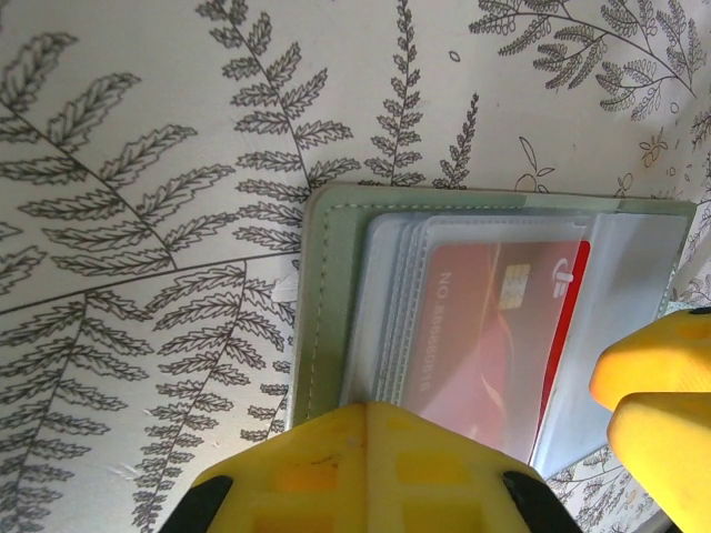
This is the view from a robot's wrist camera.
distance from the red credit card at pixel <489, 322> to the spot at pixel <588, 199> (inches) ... 2
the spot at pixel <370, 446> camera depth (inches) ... 3
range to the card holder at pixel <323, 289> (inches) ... 3
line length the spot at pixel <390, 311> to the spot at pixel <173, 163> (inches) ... 2
